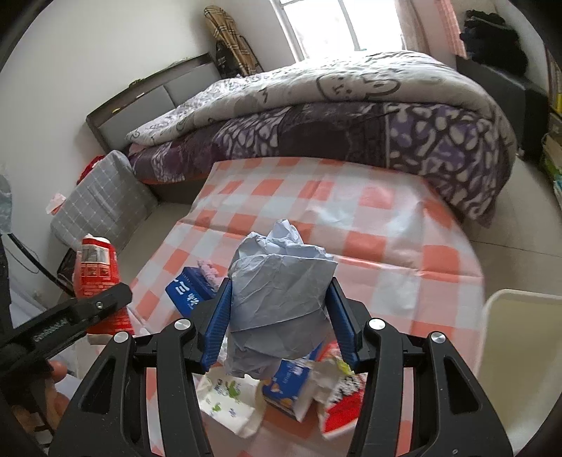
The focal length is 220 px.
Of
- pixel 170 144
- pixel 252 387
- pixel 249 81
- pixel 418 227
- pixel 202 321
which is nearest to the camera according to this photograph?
pixel 202 321

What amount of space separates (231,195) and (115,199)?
1.092m

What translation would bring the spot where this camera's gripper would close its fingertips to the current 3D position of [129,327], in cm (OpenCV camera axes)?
(-12.4, 4.2, 0.2)

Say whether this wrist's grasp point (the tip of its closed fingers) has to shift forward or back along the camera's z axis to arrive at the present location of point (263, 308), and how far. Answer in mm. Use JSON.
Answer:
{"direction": "back", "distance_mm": 19}

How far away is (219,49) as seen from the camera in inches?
66.81

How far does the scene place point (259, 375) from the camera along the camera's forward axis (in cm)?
11.5

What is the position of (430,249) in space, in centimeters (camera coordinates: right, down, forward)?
(20.3, 2.6, 24.4)

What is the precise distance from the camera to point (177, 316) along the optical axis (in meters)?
0.313

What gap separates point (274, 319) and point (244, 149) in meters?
0.565

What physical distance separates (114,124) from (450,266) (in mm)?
1967

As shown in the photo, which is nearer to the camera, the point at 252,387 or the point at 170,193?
the point at 252,387

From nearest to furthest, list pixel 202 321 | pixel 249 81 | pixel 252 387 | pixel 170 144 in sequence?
pixel 202 321 → pixel 252 387 → pixel 170 144 → pixel 249 81

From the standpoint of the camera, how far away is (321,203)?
36.7 centimetres

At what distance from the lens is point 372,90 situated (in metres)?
0.386

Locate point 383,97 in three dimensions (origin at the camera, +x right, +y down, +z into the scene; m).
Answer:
(0.228, -0.296, 0.378)

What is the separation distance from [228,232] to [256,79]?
161.6 cm

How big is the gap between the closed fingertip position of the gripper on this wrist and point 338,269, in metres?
0.168

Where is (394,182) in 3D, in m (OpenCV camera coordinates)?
(0.207, -0.088, 0.352)

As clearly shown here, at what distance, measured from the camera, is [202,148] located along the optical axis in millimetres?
688

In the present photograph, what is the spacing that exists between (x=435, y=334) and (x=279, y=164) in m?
0.498

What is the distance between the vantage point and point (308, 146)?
478mm

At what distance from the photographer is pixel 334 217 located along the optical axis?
0.337 meters

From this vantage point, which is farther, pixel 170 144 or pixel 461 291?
pixel 170 144

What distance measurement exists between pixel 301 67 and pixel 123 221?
59.61 inches

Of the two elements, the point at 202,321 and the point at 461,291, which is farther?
the point at 461,291

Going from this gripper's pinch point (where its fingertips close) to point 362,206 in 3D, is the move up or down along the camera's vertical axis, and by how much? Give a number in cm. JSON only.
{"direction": "up", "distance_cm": 7.6}

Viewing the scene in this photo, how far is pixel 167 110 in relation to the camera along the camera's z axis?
151.1cm
